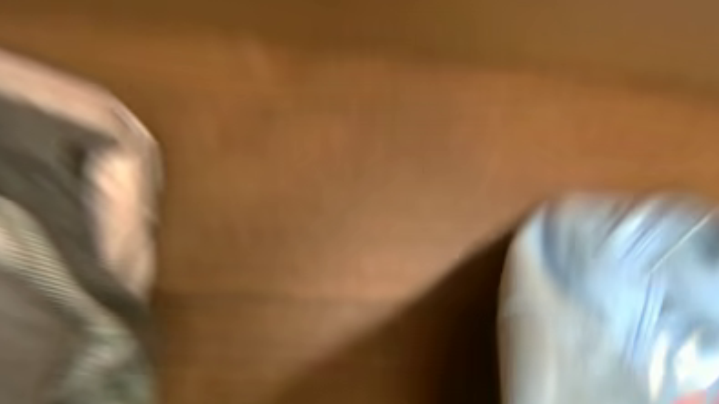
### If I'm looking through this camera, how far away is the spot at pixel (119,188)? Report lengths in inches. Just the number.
11.8

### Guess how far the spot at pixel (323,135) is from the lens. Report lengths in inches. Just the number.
15.2

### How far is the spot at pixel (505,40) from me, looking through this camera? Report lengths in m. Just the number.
0.369

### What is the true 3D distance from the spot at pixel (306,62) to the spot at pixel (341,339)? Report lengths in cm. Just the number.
18.1

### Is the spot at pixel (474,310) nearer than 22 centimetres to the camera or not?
No

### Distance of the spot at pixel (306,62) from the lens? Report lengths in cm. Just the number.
39.8

